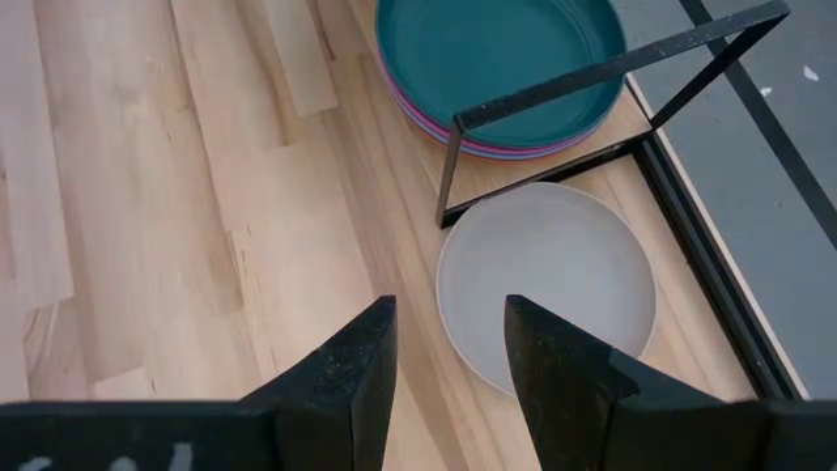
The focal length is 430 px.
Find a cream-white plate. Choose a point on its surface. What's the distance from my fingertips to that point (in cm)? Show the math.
Where the fingertips would meet: at (458, 310), depth ≈ 10.9 cm
Cream-white plate: at (546, 283), depth ≈ 37.3 cm
Ahead = object depth - fingertip depth = 37.3 - 10.9 = 26.4 cm
Right of the fingertips ≈ 10.3 cm
Down from the fingertips ≈ 2.1 cm
Distance = √(ahead² + right² + down²) = √(26.4² + 10.3² + 2.1²) = 28.4 cm
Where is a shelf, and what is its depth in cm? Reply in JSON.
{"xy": [615, 59], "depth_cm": 22.7}
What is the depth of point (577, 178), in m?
0.397
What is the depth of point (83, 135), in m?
0.405
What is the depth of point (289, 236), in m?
0.381
